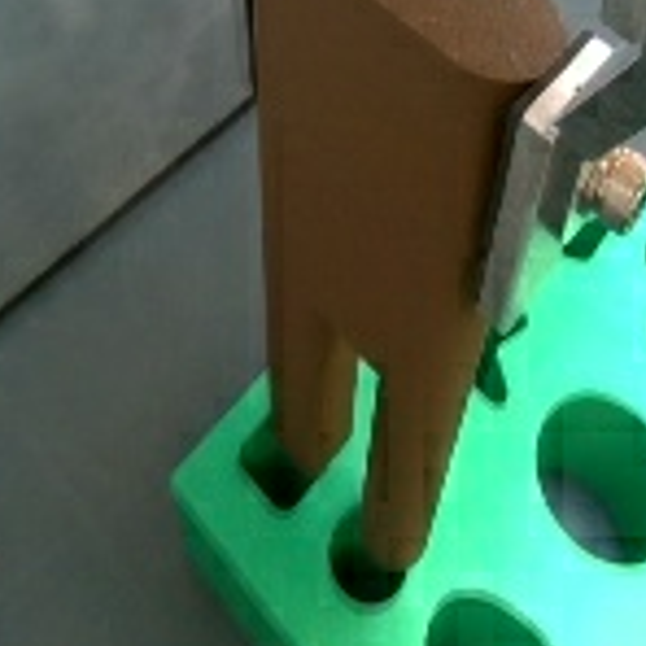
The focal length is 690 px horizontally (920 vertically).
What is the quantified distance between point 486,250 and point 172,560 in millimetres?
193

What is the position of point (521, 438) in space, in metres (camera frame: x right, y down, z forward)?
(0.073, 0.032, 0.251)

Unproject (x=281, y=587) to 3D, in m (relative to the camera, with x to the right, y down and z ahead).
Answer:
(-0.013, 0.064, 0.224)

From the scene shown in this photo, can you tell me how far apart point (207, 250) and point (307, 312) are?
0.18 metres

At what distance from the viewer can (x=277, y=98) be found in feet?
0.48

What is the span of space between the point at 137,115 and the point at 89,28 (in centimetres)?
3.9

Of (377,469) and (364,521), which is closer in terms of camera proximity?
(377,469)

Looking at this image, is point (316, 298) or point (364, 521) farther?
point (364, 521)

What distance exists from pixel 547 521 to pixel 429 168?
0.485ft

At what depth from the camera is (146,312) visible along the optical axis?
13.02 inches

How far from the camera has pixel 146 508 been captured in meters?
0.29

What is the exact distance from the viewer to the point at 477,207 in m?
0.12

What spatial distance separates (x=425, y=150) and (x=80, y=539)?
215 millimetres

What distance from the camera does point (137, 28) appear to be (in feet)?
1.15

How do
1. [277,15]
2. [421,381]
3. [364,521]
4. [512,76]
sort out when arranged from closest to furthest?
[512,76] < [277,15] < [421,381] < [364,521]

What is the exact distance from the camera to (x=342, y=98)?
131mm

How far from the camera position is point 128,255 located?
13.62 inches

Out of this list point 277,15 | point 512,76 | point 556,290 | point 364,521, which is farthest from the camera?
point 556,290

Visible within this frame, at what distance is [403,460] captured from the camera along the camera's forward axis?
0.593ft

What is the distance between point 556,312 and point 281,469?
4.78 inches

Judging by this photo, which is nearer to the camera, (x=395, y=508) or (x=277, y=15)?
(x=277, y=15)

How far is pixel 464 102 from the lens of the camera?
11.0 cm

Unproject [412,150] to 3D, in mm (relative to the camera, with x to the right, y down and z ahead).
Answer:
(16, -24, 124)
